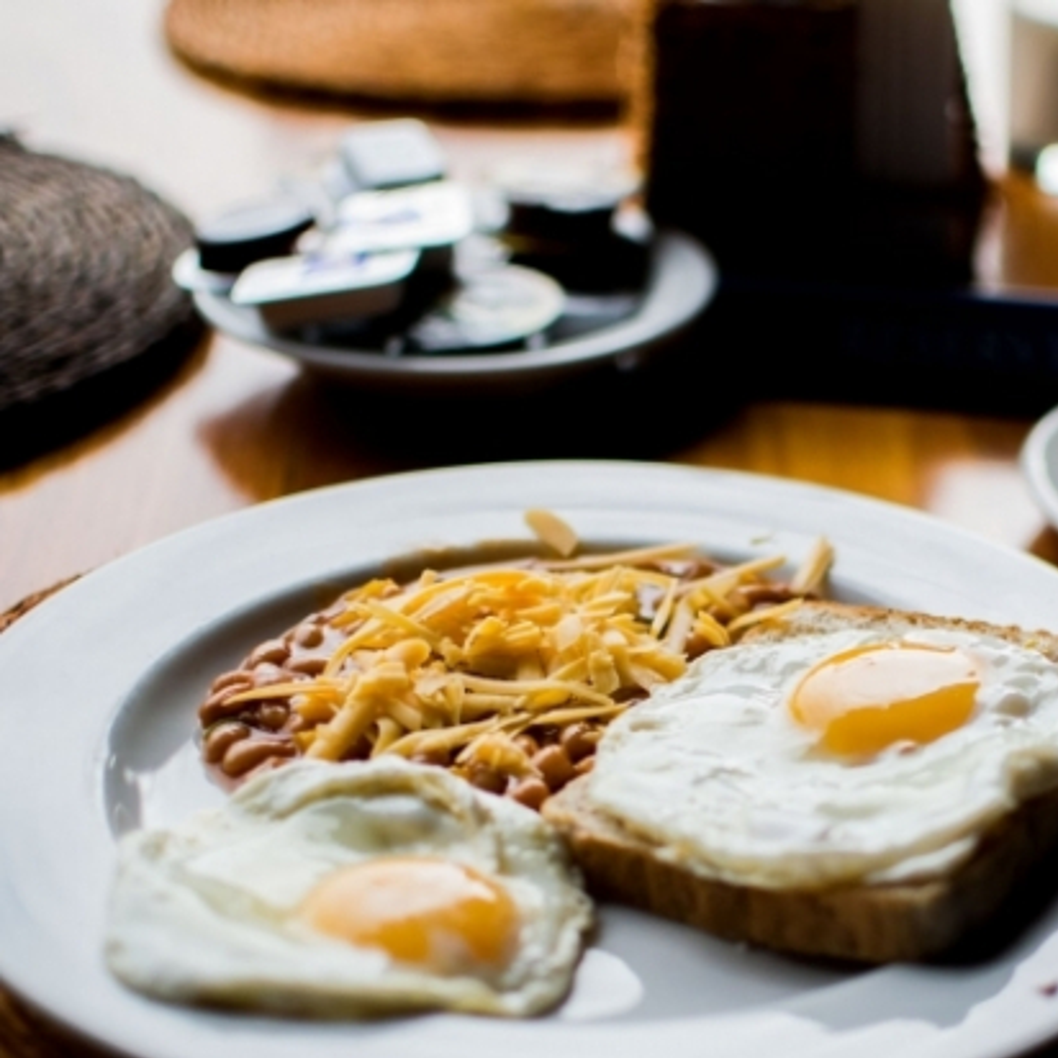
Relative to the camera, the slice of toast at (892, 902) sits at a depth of 49.7 cm.
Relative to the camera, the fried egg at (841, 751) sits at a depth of 53.9 cm.
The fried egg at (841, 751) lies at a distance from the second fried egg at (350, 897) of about 10.9 cm.
